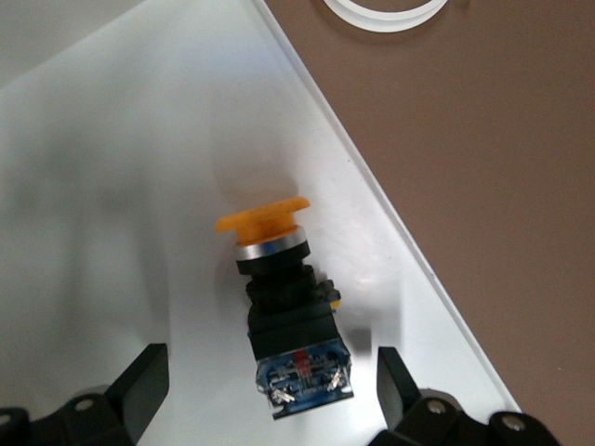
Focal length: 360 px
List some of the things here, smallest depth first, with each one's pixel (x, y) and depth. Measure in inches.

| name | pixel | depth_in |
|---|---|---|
| white plastic tray | [121, 153] | 6.6 |
| white ring | [358, 16] | 14.2 |

